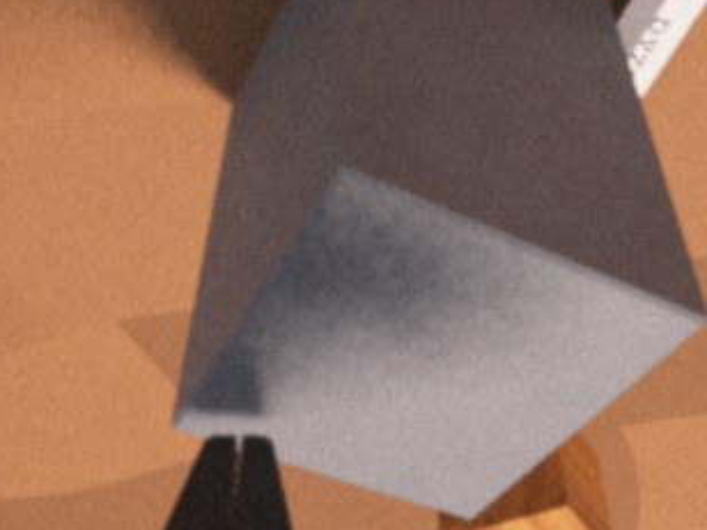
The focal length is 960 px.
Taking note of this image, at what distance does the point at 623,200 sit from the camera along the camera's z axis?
10.9 cm

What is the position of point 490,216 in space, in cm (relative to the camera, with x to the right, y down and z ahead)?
(1.3, -0.5, 9.4)

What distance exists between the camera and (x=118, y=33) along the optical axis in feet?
0.51

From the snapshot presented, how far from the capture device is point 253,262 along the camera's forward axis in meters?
0.11

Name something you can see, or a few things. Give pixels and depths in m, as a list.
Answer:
- block (432,216): 0.091 m

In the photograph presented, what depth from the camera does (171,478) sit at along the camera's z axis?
9.72 inches

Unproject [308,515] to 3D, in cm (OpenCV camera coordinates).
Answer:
(-1.2, 6.7, 25.8)

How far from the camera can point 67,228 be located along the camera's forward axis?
0.609ft

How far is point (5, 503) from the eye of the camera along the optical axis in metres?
0.26

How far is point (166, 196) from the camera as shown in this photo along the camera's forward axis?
179mm

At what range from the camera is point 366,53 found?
0.336 feet
